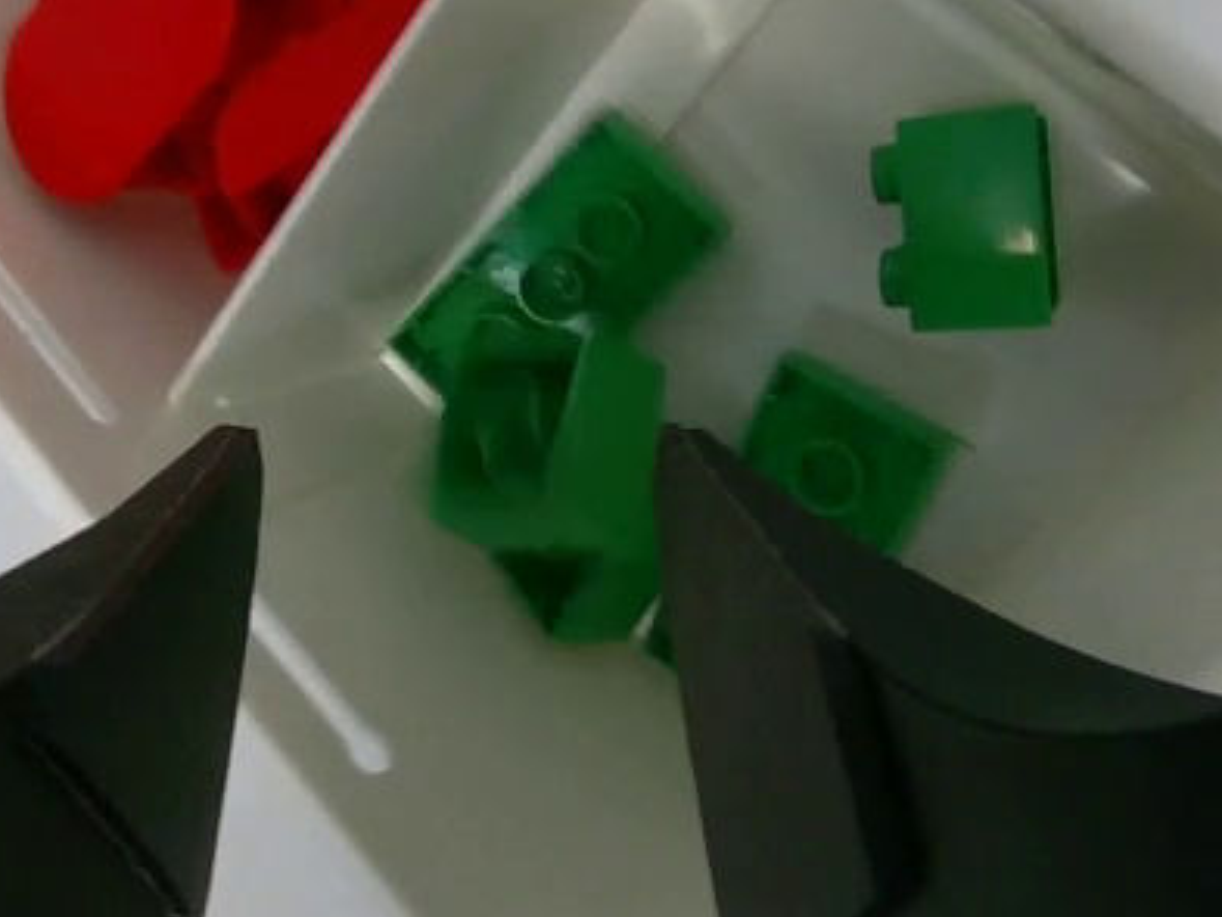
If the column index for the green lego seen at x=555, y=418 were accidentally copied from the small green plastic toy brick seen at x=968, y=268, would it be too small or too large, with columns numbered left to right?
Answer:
too large
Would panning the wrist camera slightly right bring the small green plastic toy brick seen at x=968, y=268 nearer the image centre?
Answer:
yes
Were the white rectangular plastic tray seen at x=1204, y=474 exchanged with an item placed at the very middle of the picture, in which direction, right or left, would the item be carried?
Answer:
right
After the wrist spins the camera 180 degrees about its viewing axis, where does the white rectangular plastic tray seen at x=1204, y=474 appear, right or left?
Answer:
left
